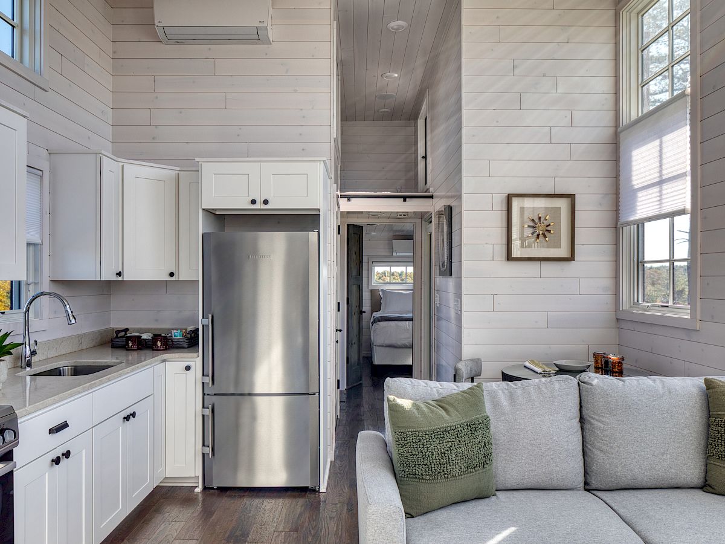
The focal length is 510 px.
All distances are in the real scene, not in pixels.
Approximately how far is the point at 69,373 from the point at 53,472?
0.95 m

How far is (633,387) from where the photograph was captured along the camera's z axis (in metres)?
2.18

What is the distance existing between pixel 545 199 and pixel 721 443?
78.3 inches

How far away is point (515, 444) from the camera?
210 cm

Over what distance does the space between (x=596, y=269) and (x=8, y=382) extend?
11.7ft

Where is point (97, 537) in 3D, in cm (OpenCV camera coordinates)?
(-124, 124, 238)

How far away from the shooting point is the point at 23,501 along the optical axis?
1838 millimetres

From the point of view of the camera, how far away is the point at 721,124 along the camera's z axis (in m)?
2.58

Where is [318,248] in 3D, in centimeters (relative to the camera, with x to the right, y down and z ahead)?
(-28, -15, 320)

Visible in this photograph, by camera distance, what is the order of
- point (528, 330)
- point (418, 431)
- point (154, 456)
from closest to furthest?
point (418, 431) < point (154, 456) < point (528, 330)

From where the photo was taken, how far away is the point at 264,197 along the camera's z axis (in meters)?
3.18

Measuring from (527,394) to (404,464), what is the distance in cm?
66

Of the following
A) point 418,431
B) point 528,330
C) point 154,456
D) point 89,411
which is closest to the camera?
point 418,431

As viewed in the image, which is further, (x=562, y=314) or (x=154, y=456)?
(x=562, y=314)

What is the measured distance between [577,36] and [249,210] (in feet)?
8.65

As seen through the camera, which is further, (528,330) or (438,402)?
(528,330)

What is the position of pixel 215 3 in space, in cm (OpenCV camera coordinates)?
(-97, -178, 338)

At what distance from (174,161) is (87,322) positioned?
4.14 ft

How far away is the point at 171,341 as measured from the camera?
11.3 feet

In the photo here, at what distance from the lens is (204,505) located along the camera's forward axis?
298 cm

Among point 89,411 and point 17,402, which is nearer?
point 17,402

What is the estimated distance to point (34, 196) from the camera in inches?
114

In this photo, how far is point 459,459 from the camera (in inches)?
75.2
